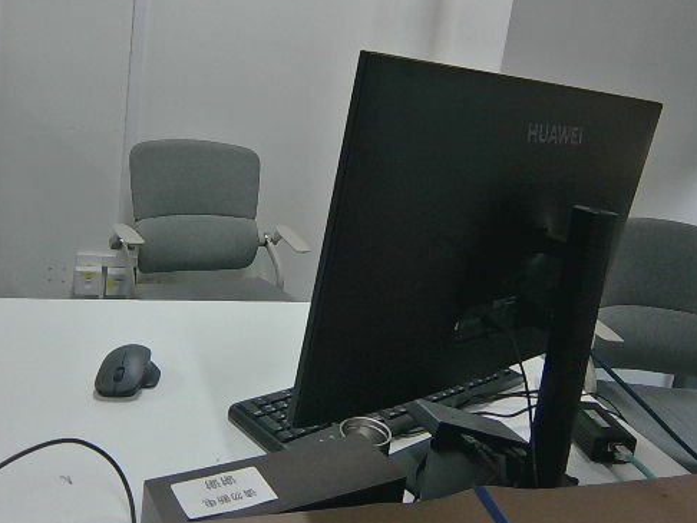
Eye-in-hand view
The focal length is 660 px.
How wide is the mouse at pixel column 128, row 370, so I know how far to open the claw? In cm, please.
around 7.1cm
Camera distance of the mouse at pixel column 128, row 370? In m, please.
around 0.834m
